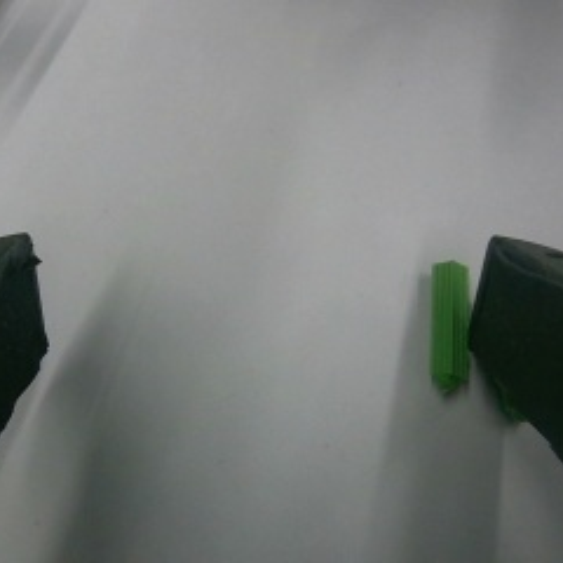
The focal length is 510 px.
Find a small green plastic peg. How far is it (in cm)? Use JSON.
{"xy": [451, 324], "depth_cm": 10.1}
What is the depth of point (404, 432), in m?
0.097
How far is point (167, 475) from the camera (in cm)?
9.5
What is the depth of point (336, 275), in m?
0.111
